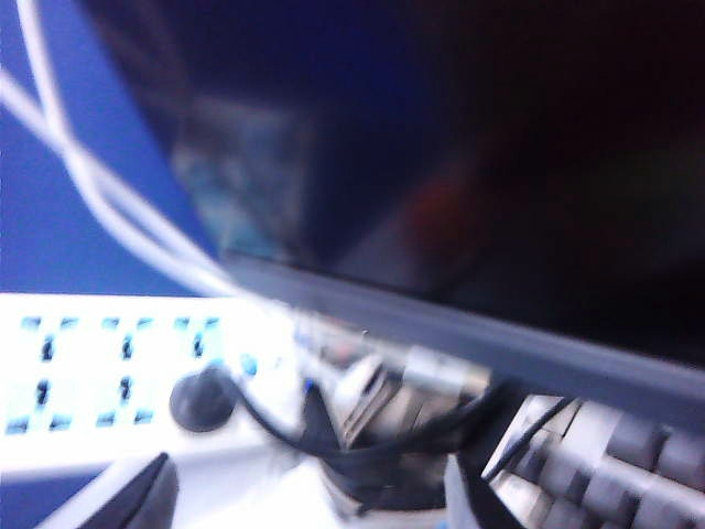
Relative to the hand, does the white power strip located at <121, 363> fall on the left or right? left
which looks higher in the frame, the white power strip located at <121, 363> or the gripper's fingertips the white power strip located at <121, 363>
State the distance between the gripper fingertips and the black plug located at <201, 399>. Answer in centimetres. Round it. 23
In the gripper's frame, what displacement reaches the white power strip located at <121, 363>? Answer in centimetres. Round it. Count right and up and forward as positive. [-14, -14, 17]
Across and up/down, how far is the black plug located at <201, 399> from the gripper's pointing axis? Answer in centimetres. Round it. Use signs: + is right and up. [-9, -15]
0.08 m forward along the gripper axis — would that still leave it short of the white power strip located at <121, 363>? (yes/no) yes
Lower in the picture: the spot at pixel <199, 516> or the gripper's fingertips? the spot at pixel <199, 516>
